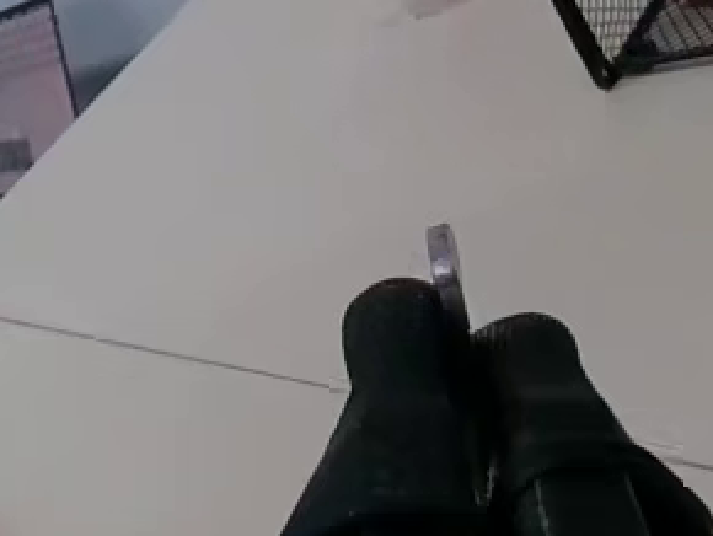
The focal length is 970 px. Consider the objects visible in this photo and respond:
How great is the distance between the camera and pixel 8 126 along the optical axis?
3.698 feet

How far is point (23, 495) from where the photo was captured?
1.296 feet

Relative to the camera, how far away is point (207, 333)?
1.329 ft

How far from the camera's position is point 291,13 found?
643 mm

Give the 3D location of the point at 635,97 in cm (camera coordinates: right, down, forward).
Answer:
(10.2, -6.2, 35.4)

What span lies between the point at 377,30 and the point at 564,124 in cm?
19.8

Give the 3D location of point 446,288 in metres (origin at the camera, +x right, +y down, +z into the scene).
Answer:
(0.009, 0.002, 0.095)

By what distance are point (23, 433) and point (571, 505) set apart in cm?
40.8

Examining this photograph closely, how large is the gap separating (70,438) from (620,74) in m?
0.268

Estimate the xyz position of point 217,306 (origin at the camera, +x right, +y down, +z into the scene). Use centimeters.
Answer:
(-6.0, 1.7, 41.5)

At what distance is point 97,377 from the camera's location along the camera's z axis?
0.431 meters

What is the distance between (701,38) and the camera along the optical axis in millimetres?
345

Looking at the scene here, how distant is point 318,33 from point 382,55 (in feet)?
0.310

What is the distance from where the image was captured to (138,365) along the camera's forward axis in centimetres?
41.9

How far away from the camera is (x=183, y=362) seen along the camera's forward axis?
0.397m

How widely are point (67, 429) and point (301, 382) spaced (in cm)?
13.0

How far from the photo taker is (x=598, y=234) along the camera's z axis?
31.1 centimetres
